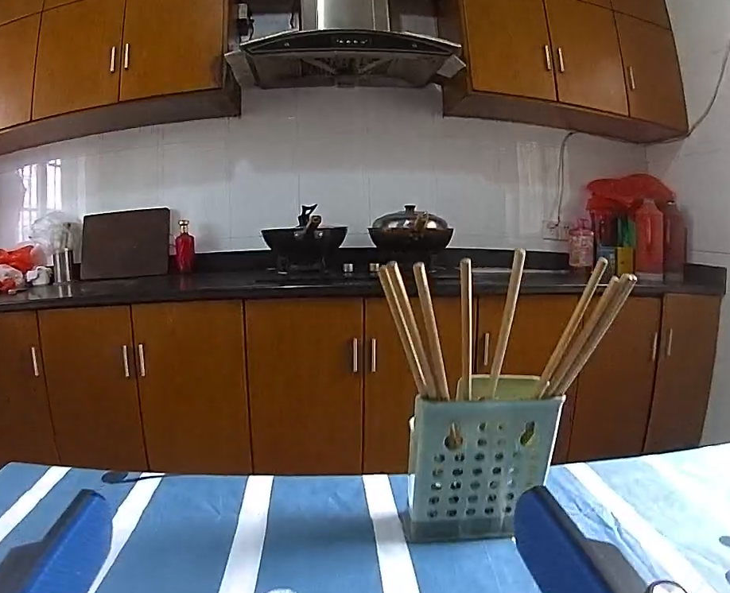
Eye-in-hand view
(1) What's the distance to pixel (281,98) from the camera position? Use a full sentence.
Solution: Pixel (281,98) has a depth from the camera of 2.01 m.
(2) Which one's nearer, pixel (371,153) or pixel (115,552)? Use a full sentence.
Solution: Between pixel (115,552) and pixel (371,153), the nearer to the camera turns out to be pixel (115,552).
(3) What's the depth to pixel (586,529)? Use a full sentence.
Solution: Pixel (586,529) lies at roughly 0.41 m from the camera.
